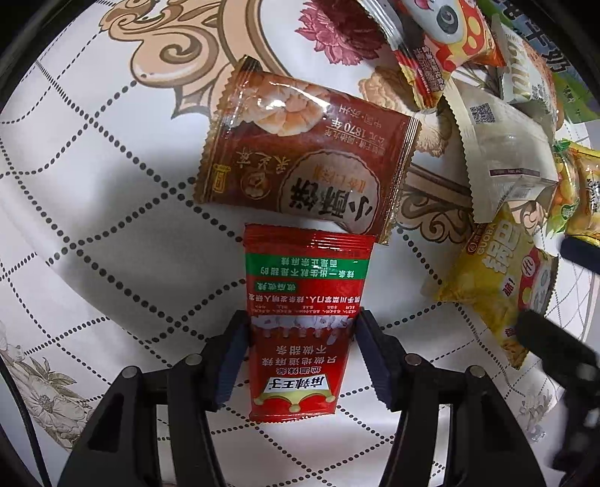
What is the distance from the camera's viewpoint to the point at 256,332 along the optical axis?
9.7cm

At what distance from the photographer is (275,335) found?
97 mm

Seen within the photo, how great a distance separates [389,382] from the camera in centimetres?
5.8
